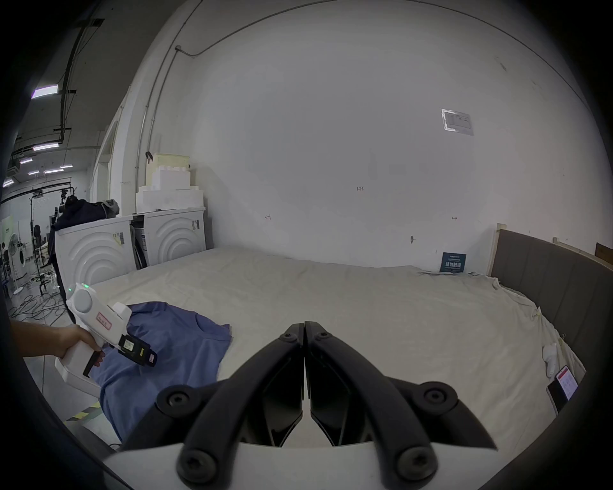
<question>Compare the depth of point (305, 212) and point (200, 285). Which is farther?</question>
<answer>point (305, 212)</answer>
<question>Compare the depth of point (390, 140) and point (207, 153). Which is farther?</question>
<answer>point (207, 153)</answer>
<question>Compare the depth of point (251, 162) and point (336, 95). Which is farther?</question>
<answer>point (251, 162)</answer>
<question>Give me the depth of point (329, 288). Answer in cm. Number only.</question>
<answer>74.8</answer>
<question>What's the distance between point (390, 140) and point (200, 285)? Answer in cm. Number only.</question>
<answer>128.4</answer>
